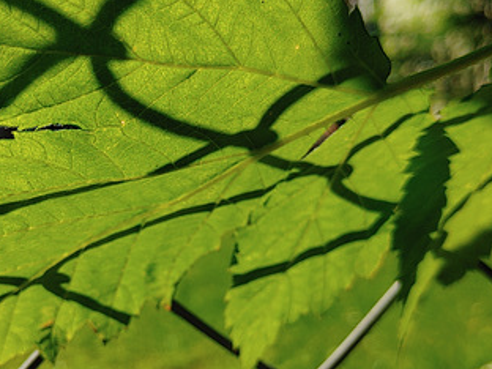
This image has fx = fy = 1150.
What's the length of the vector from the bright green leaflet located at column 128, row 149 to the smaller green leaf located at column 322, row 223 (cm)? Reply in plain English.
About 5 cm apart.
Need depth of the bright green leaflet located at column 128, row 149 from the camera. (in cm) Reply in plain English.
25 cm or so.
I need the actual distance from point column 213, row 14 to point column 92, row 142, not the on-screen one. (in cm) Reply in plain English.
My estimate is 4 cm.
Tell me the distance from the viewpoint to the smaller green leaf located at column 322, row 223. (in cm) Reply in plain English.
Estimated at 27 cm.
